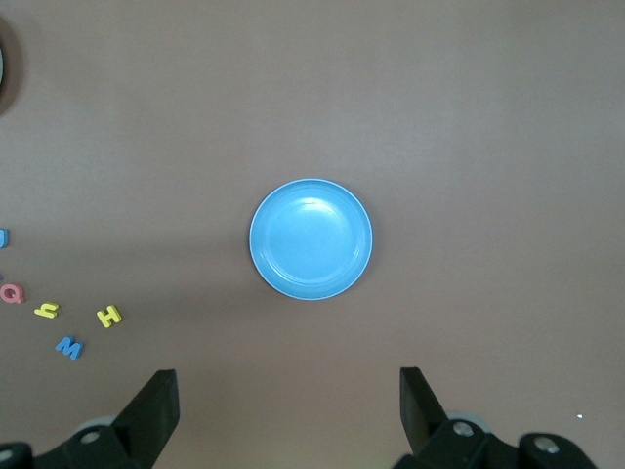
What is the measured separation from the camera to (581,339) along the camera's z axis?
65.0 centimetres

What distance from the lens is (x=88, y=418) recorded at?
670mm

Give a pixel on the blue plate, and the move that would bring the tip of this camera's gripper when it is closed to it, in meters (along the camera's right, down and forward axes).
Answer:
(312,238), offset (0.006, -0.055, 0.460)

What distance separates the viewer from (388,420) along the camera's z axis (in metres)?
0.669

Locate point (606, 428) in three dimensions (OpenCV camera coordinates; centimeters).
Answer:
(52.3, 34.4, 67.2)

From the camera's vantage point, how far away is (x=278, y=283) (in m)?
0.622

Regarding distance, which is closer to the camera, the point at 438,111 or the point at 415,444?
the point at 415,444

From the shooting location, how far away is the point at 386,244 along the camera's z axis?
2.061 ft

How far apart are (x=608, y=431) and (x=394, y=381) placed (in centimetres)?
40.0

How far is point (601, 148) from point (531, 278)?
0.780ft

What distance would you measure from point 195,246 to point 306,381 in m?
0.301

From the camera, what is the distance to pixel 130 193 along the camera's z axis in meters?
0.618

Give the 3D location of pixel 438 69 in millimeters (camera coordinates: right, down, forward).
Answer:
(196, -262, 591)

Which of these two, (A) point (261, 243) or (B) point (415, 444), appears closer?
(B) point (415, 444)

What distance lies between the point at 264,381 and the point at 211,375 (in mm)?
93

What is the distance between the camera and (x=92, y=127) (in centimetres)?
60.3

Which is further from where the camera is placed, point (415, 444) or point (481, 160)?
point (481, 160)

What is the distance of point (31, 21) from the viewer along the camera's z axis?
58.2cm
